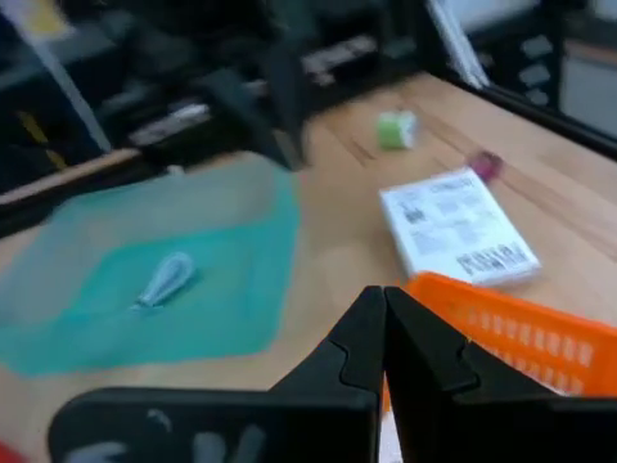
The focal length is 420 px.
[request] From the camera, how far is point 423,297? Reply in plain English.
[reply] Point 423,297 has a depth from the camera of 9.4 in.
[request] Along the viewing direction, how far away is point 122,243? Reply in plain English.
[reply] Point 122,243 is at a depth of 18.7 in.
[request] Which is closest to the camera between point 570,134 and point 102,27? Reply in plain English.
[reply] Of point 570,134 and point 102,27, the lower depth value goes to point 570,134.
